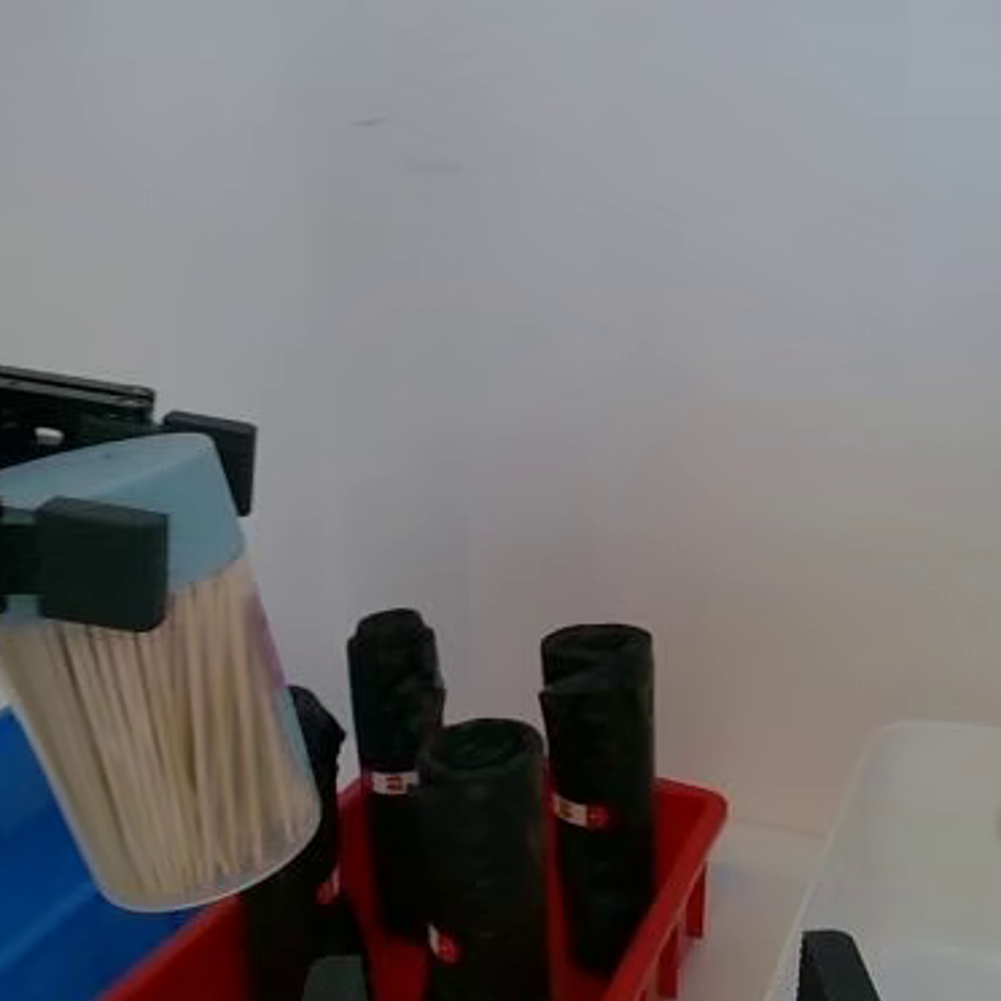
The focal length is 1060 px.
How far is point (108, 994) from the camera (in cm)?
37.7
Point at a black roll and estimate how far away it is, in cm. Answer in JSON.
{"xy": [596, 698], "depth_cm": 42.1}
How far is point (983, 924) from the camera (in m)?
0.486
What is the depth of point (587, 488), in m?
0.573
